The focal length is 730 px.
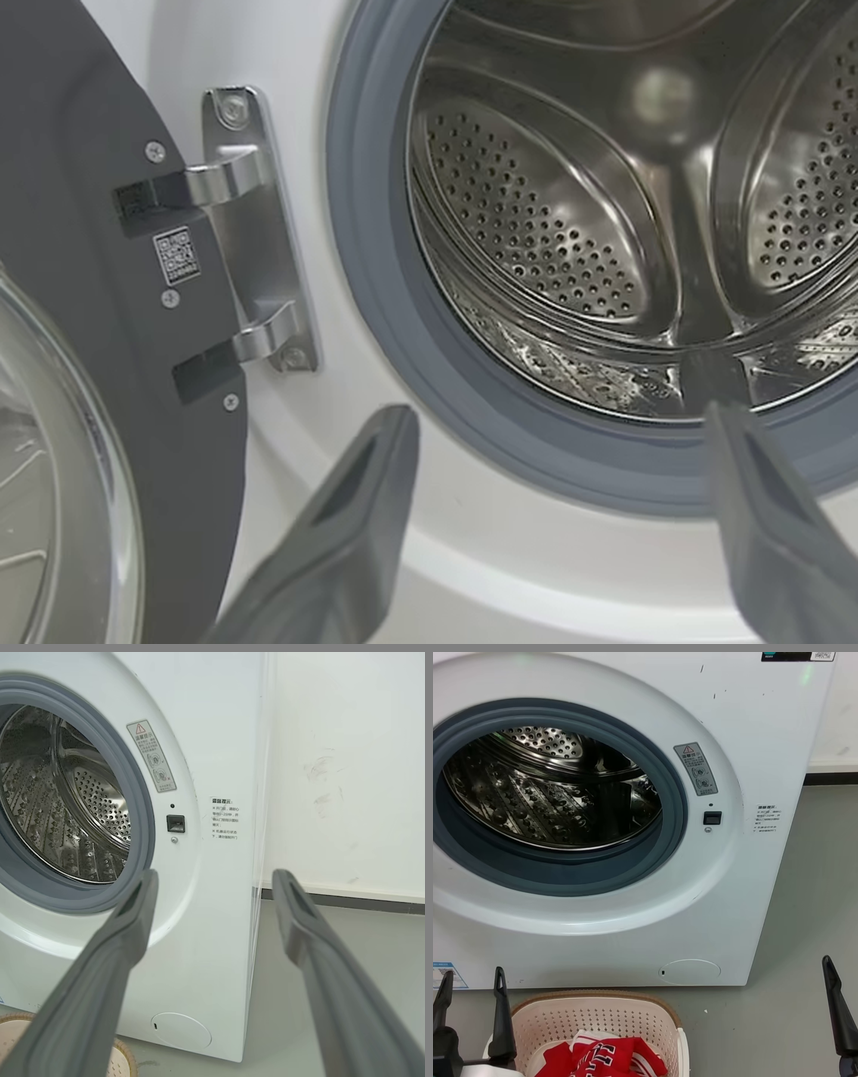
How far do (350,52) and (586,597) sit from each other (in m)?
0.32

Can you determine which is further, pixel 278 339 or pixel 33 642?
pixel 278 339

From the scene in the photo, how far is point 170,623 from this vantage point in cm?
33.5

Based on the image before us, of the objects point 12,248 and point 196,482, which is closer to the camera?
point 12,248

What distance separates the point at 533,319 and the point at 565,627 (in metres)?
0.41

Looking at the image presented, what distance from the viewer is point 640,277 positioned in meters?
0.73

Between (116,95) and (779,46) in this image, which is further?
(779,46)

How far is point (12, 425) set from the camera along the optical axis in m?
0.26

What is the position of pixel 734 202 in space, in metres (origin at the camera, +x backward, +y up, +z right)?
(-0.673, 0.117, 0.291)

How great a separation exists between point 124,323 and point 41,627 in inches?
4.51

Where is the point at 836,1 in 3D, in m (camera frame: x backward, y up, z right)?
(-0.588, 0.277, 0.345)

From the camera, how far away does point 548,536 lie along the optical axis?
1.355 ft

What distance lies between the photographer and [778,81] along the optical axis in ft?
2.04

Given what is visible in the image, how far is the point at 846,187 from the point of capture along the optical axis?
644 millimetres

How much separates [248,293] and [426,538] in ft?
0.56

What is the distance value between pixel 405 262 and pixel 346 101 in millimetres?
80

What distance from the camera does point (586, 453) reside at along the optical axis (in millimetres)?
394

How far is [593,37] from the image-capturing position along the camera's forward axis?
2.093 ft

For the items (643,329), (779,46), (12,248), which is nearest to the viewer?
(12,248)

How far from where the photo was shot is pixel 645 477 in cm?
38.1

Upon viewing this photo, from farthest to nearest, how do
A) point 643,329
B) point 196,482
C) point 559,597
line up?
point 643,329
point 559,597
point 196,482

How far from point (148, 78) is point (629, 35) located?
433 millimetres

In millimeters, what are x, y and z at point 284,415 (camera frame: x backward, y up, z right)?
(-416, -52, -77)
